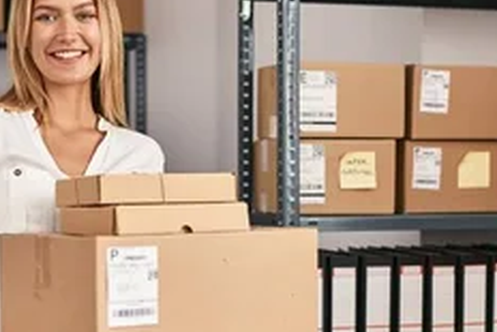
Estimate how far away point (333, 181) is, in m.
2.64
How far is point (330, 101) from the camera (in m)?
2.62
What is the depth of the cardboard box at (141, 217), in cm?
166.5
